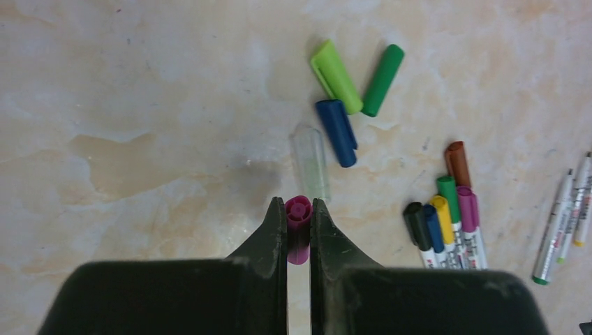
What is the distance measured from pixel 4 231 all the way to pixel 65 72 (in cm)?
6.6

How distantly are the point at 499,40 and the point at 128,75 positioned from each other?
256 millimetres

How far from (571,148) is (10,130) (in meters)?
0.46

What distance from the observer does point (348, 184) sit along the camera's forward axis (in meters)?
0.19

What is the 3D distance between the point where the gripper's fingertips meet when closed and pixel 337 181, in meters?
0.04

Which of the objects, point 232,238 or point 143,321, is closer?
point 143,321

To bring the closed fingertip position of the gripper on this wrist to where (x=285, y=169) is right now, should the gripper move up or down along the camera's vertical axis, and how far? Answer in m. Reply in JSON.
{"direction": "up", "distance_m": 0.018}

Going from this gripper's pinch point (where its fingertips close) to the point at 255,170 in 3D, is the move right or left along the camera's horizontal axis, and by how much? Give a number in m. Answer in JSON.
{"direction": "left", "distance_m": 0.024}

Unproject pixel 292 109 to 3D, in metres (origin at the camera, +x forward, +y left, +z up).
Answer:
(0.162, 0.004, 0.031)

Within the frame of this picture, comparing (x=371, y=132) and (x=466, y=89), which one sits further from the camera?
(x=466, y=89)

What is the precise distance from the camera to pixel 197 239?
0.501ft

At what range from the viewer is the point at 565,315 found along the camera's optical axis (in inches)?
16.66

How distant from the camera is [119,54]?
0.12 m

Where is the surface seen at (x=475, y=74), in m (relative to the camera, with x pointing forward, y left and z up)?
(0.226, -0.132, 0.071)

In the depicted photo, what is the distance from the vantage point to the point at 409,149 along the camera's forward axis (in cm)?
20.9

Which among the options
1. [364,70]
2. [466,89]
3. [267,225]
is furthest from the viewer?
[466,89]

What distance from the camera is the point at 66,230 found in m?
0.13

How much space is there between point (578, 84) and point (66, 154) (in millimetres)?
425

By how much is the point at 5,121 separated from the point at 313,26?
0.451 feet

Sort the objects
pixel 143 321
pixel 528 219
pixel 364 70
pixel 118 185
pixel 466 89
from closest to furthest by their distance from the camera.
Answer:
pixel 143 321
pixel 118 185
pixel 364 70
pixel 466 89
pixel 528 219

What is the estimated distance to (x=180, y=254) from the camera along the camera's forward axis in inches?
5.92

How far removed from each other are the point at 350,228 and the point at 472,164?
12.6cm

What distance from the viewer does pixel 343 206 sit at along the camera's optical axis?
0.19 m

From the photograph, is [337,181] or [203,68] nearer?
[203,68]

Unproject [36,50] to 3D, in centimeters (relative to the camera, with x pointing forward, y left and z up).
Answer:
(11.0, 9.7, 4.3)

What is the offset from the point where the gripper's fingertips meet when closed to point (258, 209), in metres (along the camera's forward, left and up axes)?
(0.016, 0.023, -0.004)

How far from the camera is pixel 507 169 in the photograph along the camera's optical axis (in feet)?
0.90
